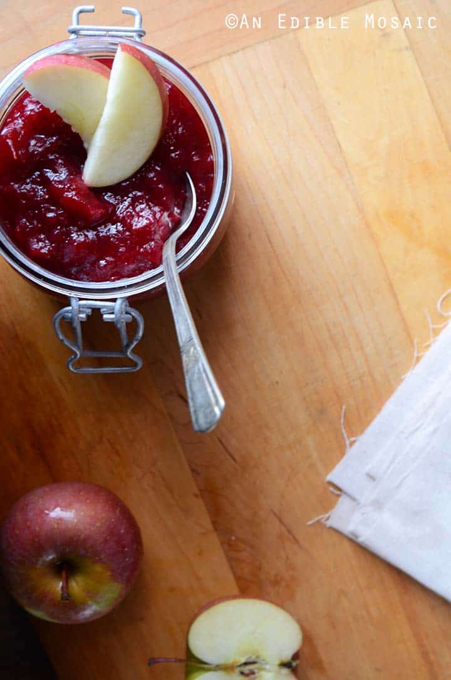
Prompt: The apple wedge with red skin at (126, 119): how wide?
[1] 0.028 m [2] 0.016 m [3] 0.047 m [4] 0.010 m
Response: 1

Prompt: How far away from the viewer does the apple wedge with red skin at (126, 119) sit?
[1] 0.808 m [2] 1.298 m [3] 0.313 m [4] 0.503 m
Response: 4

